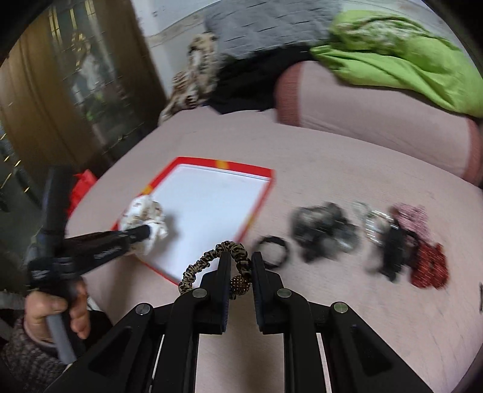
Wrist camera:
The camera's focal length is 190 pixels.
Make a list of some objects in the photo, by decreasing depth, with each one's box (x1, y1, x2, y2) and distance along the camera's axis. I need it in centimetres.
black cloth: [207, 45, 314, 114], 56.1 cm
white board with red frame: [141, 157, 274, 284], 34.7 cm
black hair tie: [255, 236, 290, 269], 27.8 cm

